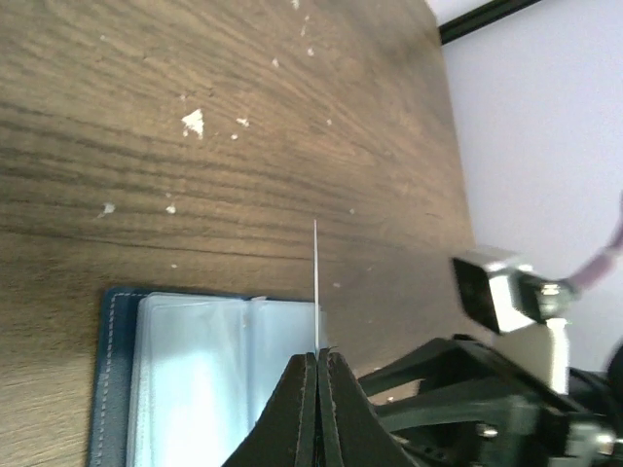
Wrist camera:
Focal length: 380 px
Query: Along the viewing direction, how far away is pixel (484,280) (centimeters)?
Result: 20.2 centimeters
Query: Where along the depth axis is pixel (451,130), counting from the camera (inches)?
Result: 28.0 inches
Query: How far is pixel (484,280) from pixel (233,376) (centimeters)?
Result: 14.4 centimeters
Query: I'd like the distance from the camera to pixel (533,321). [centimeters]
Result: 19.2 centimeters
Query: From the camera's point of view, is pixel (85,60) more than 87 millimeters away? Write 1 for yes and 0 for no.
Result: 1
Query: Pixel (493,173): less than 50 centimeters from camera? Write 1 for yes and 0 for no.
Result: 0
